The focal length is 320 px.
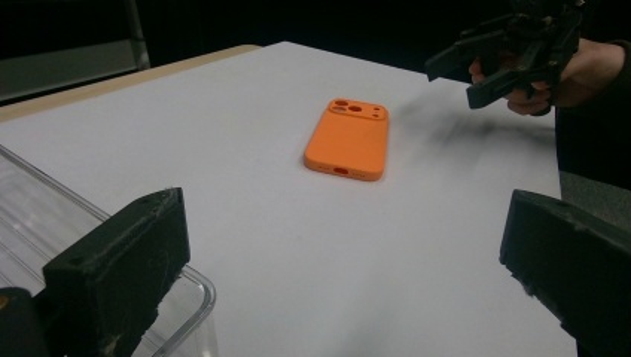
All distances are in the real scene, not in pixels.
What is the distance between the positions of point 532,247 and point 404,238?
170 mm

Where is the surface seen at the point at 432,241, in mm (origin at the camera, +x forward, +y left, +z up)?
(241, -87, -47)

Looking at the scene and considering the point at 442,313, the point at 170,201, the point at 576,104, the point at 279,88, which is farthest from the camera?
the point at 279,88

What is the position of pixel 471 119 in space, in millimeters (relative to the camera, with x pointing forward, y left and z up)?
(429, -207, 79)

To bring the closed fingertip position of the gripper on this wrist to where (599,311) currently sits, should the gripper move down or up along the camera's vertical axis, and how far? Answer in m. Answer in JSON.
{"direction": "down", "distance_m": 0.018}

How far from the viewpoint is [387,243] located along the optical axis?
0.235 m

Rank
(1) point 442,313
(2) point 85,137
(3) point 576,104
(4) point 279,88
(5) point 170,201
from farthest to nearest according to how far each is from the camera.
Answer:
1. (4) point 279,88
2. (3) point 576,104
3. (2) point 85,137
4. (1) point 442,313
5. (5) point 170,201

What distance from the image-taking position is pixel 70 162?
280 mm

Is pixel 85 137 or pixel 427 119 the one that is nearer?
pixel 85 137

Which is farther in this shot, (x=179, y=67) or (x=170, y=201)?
(x=179, y=67)

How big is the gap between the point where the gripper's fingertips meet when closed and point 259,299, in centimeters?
10.7

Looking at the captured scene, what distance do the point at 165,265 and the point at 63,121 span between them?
356 mm

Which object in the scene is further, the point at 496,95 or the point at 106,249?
the point at 496,95

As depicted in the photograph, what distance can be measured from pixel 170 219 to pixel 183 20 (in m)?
1.793

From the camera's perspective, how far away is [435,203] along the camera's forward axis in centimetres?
27.9

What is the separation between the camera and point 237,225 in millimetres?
236

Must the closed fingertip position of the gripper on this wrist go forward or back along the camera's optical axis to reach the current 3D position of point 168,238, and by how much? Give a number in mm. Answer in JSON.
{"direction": "back", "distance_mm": 36}

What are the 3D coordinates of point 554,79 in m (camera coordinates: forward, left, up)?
(0.278, -0.207, 0.086)

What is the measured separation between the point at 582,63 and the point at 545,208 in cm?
35.7

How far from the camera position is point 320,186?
28.4cm

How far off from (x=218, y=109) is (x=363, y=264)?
26.9 centimetres

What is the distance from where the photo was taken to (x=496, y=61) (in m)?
0.347

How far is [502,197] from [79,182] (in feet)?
1.195

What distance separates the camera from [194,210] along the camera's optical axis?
24.5 cm

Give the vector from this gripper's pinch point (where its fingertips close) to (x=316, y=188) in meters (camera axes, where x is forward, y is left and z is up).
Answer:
(0.167, 0.009, -0.001)

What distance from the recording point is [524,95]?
1.126 ft

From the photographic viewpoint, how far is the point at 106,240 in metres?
0.061
